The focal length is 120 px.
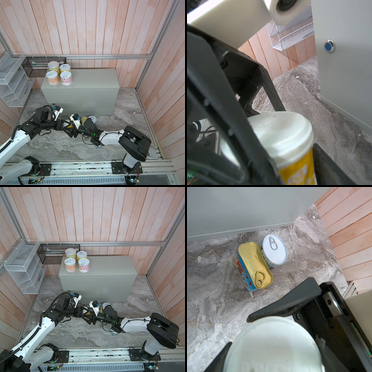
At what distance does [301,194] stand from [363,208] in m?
0.48

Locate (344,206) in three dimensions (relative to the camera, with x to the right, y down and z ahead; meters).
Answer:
(0.334, -0.354, 0.624)

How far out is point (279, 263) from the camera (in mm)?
290

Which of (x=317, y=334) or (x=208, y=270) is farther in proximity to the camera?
(x=208, y=270)

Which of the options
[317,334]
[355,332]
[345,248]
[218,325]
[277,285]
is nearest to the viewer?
[355,332]

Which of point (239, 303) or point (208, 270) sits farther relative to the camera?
point (239, 303)

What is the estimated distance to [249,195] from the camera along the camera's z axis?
19.6 centimetres

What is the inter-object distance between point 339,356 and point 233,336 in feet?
0.68

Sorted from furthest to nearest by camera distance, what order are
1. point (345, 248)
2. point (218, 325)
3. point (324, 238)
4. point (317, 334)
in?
point (345, 248)
point (324, 238)
point (218, 325)
point (317, 334)

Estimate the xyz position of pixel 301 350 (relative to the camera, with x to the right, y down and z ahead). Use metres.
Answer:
(0.014, 0.045, 0.079)

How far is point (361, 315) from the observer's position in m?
0.12

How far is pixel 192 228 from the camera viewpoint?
0.651ft

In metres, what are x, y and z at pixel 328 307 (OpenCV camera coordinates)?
(0.055, 0.030, 0.135)

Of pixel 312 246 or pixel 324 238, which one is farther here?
pixel 324 238

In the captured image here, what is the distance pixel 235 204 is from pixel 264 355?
0.22 m

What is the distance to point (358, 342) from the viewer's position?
0.11m

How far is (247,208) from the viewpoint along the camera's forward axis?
0.22 m

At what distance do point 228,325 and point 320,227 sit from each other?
1.969 feet

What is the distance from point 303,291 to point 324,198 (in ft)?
2.39

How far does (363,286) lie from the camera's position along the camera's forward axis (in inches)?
27.38

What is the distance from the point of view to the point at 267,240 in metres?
0.28

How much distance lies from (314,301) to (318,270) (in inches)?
15.28

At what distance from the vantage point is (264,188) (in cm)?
19.7
